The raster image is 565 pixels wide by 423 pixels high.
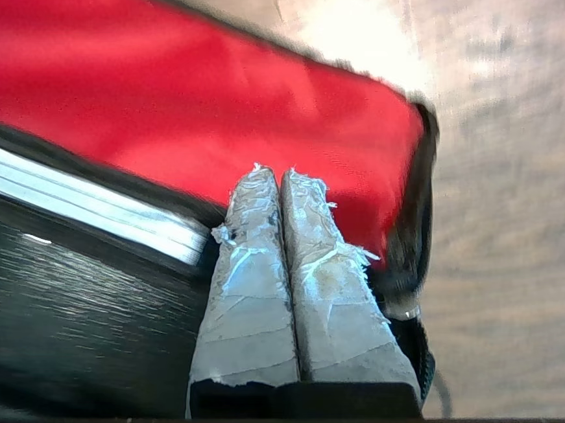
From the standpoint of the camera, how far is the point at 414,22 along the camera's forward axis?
0.949 ft

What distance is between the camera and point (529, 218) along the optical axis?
0.29 metres

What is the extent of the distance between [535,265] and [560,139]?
0.272 ft

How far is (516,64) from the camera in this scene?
28.5cm

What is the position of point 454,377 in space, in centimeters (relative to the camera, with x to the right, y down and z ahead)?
(11.8, 11.6, 30.3)

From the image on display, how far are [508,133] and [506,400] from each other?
0.594 ft

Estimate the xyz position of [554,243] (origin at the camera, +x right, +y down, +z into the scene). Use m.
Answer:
(0.176, 0.021, 0.290)

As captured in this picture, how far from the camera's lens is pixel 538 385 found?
298mm

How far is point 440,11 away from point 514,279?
0.608 ft

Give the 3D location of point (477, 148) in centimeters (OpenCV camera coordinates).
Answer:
(12.9, -4.2, 29.2)

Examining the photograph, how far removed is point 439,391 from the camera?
30.5 cm

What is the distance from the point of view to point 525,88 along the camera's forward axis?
28.6 cm

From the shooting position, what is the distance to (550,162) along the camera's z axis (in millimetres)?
288

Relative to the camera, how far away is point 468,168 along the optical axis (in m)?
0.29

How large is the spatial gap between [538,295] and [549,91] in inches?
5.25

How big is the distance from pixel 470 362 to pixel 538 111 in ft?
0.57

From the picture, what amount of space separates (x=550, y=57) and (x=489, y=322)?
17.8cm

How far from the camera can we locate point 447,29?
28.8 cm
